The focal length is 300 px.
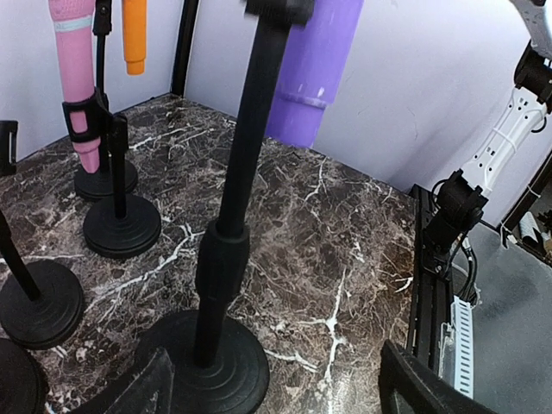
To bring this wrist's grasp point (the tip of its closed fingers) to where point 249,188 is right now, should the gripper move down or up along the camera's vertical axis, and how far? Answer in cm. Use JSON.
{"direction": "up", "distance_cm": 6.2}

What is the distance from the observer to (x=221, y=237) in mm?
125

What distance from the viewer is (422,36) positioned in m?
0.510

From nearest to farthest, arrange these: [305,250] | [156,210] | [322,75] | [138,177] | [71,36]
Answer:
1. [322,75]
2. [71,36]
3. [156,210]
4. [305,250]
5. [138,177]

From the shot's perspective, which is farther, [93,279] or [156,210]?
[156,210]

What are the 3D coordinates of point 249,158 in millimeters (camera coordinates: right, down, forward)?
(-7, -19, 109)

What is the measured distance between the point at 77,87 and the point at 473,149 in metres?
0.760

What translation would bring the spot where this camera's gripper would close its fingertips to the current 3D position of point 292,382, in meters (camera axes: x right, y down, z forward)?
(0.023, 0.130, 0.183)

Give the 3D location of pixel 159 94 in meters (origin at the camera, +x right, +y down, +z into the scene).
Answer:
(-0.315, -0.327, 0.771)

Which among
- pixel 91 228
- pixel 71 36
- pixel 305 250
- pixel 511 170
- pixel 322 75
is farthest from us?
pixel 511 170

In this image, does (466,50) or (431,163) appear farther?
(431,163)

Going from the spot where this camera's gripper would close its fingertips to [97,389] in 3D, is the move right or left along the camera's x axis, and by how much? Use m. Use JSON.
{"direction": "left", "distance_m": 0.168}

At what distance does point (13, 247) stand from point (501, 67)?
86.0 cm

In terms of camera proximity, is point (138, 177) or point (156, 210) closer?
point (156, 210)

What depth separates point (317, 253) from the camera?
1.415 ft

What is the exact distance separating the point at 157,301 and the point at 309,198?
32.2 cm

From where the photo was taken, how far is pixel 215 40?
27.97 inches

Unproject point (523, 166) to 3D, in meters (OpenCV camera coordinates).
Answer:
(0.630, -0.104, 0.535)

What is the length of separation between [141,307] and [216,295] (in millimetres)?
209

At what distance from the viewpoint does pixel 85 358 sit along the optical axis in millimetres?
233

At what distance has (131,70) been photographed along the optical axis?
33.9 centimetres

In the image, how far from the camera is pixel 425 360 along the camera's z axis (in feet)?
1.055

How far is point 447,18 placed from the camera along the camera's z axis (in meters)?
0.461

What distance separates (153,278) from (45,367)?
170 millimetres

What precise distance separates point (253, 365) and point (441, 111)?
2.131 ft

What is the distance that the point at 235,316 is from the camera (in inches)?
12.68

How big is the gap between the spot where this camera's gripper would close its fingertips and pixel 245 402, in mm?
131
